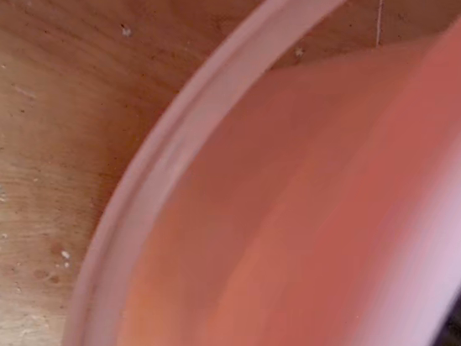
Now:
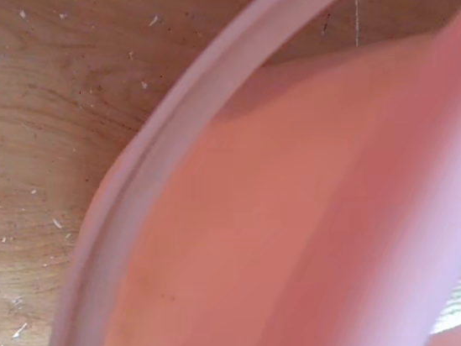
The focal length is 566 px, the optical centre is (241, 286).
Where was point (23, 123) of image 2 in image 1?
out of view
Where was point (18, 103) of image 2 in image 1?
out of view
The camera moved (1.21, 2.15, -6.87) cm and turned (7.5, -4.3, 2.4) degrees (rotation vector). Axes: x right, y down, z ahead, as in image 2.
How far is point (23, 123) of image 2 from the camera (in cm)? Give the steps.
Match in image 1: out of view, so can't triangulate
Depth by eye: about 27.5 cm
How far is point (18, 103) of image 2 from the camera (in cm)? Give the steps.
Match in image 1: out of view, so can't triangulate
Depth by eye: about 27.3 cm
